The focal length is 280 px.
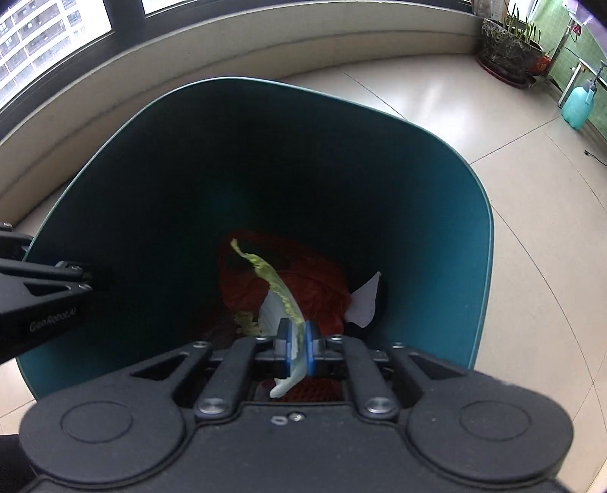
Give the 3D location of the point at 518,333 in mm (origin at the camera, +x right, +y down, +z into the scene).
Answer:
(384, 127, 365)

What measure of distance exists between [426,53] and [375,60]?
0.276 metres

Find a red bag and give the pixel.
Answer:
(318, 292)

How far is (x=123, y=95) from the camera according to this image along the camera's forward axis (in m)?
0.462

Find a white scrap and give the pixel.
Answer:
[364,303]

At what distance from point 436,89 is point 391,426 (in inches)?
34.12

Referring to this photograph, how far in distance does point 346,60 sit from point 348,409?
882 mm

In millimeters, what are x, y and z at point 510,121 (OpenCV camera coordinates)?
(641, -416, 589)

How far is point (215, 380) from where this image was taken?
0.226 ft

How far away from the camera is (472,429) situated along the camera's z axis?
0.043 m

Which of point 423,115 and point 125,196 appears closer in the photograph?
point 125,196

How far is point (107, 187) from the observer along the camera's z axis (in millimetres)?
151

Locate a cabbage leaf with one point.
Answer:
(282, 299)

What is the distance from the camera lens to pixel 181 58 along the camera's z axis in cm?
46.7

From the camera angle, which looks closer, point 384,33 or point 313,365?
point 313,365

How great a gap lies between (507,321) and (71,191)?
570 mm

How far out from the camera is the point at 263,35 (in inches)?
20.15

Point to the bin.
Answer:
[436,212]

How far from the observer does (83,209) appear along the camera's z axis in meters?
0.137

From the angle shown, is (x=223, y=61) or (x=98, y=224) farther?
(x=223, y=61)

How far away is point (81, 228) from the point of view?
0.140 meters
